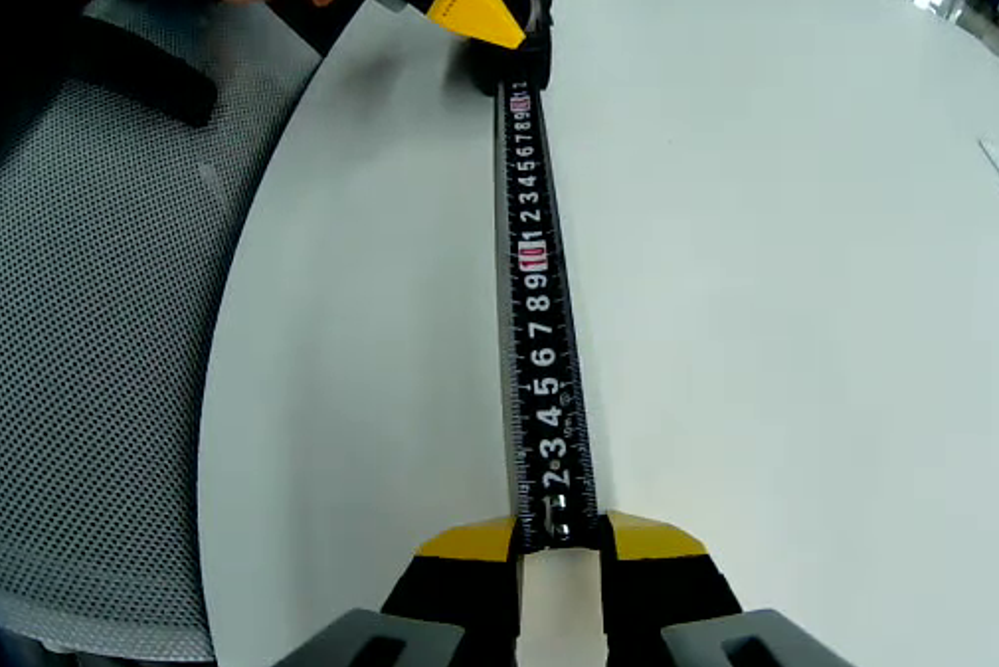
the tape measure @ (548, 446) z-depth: 122 millimetres
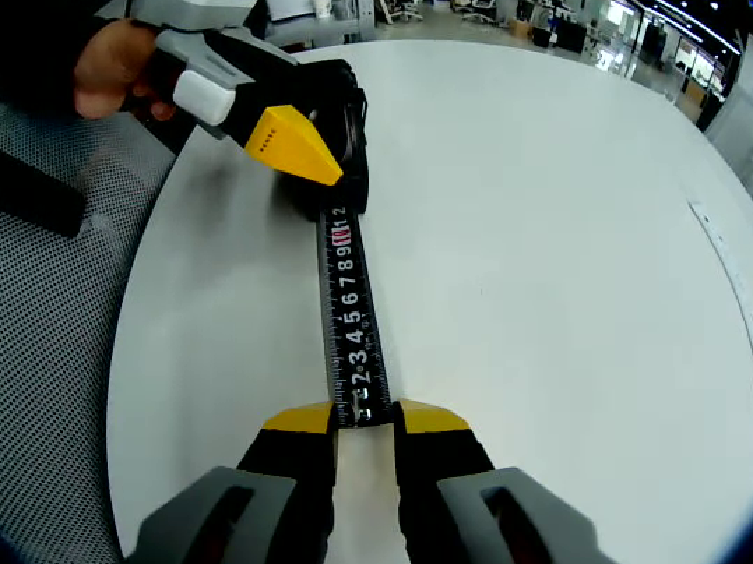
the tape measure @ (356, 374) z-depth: 122 millimetres
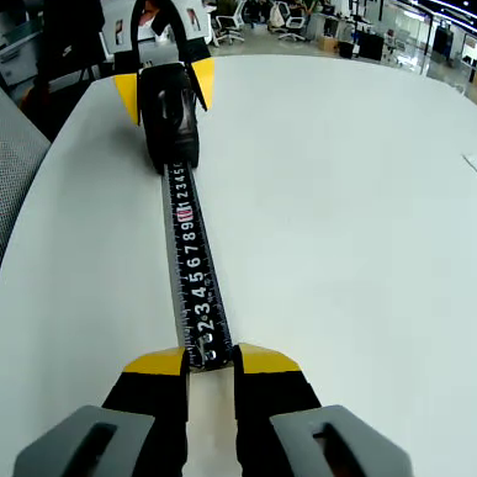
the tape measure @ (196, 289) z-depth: 140 millimetres
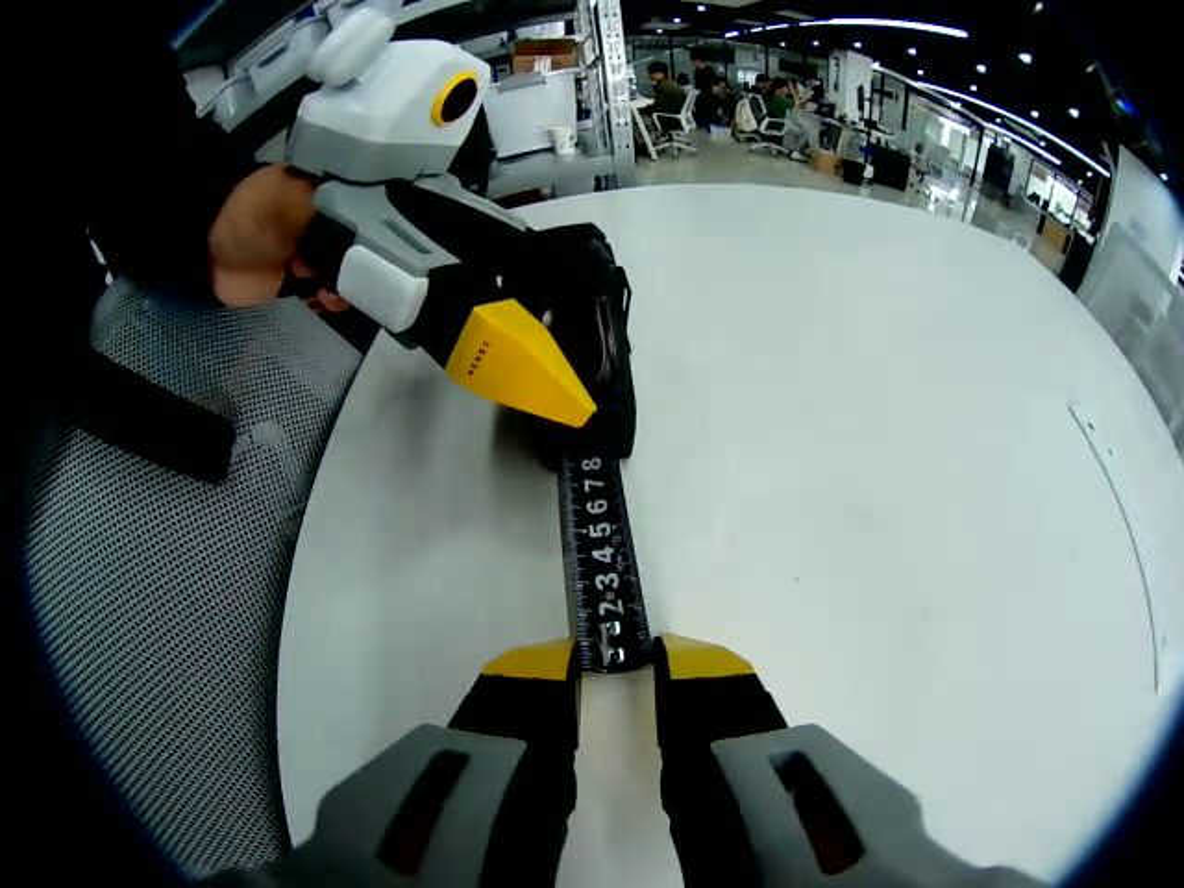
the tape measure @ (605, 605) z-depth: 120 millimetres
